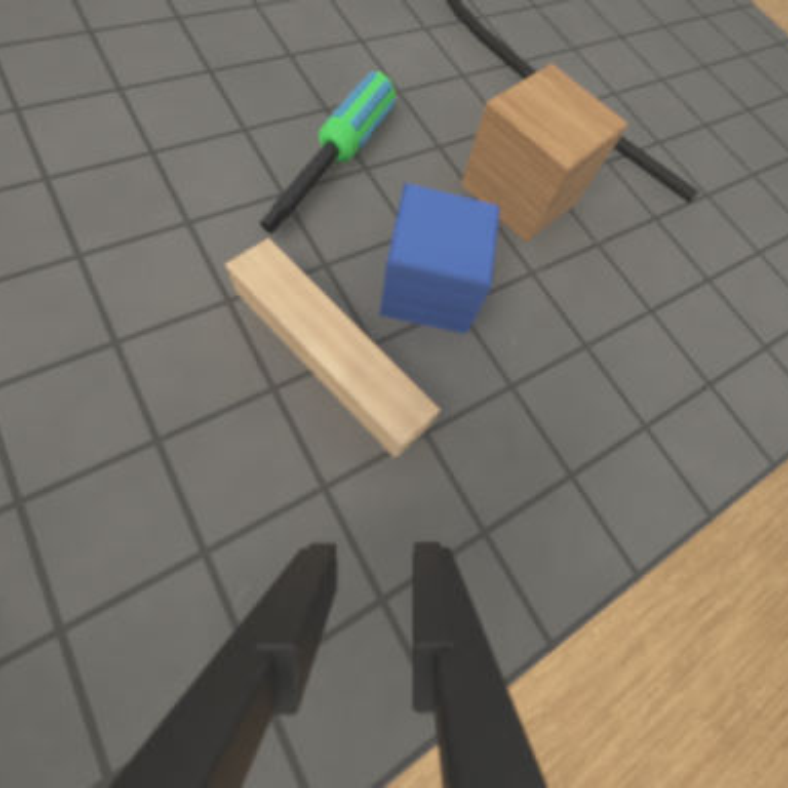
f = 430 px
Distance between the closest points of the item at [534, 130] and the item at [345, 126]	5 centimeters
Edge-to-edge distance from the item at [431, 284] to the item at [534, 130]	3 centimeters
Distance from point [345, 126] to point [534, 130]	8 centimeters
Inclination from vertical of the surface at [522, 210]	0 deg
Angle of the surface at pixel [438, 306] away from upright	0 deg
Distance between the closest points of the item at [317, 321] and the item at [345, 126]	1 centimeter
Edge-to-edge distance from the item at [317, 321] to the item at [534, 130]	10 centimeters
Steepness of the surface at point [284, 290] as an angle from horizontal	0 deg
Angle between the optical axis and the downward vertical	21 deg
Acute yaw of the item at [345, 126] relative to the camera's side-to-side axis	63 deg
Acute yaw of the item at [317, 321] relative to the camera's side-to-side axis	46 deg
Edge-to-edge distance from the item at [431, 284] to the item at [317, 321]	2 centimeters
